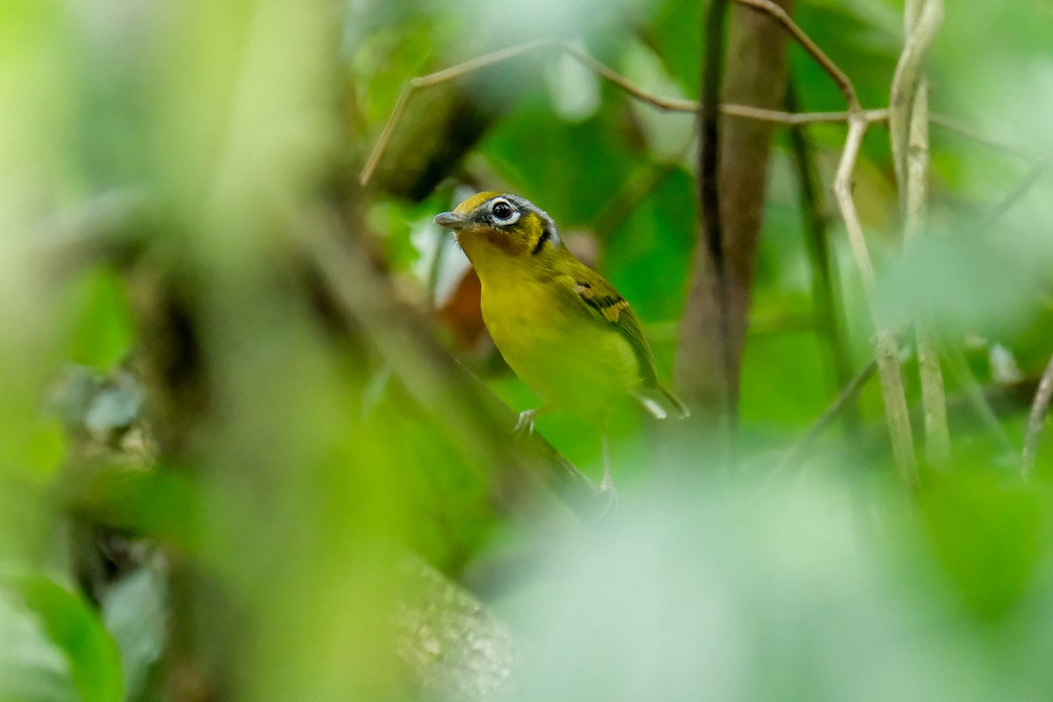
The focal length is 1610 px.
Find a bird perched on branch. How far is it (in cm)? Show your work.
Location: (555, 312)
Edges: (467, 201), (658, 418)
Span in the image = √((658 − 467)² + (418 − 201)²) = 289 px
Physical span ≈ 8.9 cm
Depth = focal length × physical span / span in the image = 1610 × 8.9 / 289 = 49.6 cm
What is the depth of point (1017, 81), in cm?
35.0
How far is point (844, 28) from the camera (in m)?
0.62
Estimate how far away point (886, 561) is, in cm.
25.1
